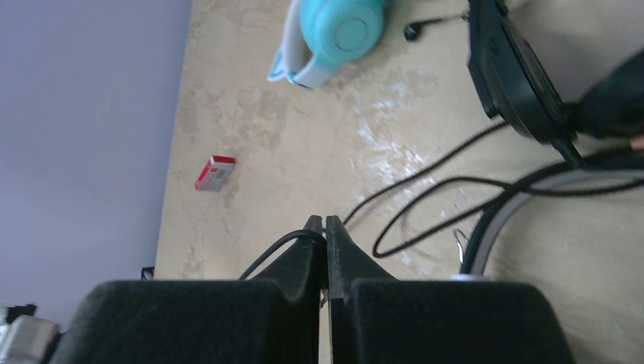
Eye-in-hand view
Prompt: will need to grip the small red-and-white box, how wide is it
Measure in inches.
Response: 1.6 in.

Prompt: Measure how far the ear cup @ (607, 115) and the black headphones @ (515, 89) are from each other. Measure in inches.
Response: 1.8 in.

